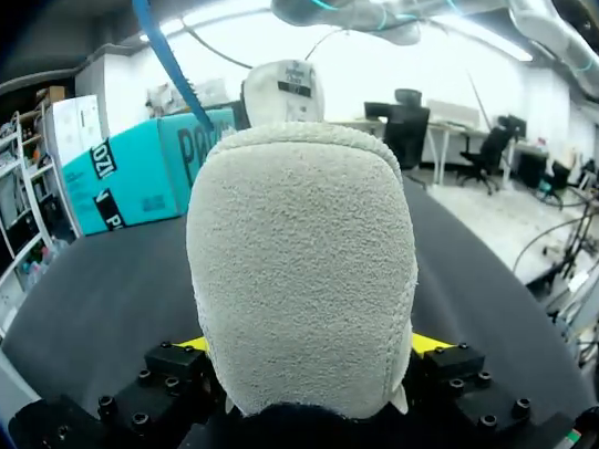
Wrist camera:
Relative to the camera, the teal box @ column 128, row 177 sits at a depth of 29.4 centimeters.
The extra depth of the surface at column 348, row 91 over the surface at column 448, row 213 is 236.3 centimeters.
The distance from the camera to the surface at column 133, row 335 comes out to 13.7 centimeters.
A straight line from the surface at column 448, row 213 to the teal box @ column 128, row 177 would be 47.3 centimeters long.
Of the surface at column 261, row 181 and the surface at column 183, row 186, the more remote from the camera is the surface at column 183, row 186.
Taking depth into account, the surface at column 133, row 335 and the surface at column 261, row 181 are 17.8 centimeters apart.
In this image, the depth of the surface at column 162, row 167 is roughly 29.4 centimeters.
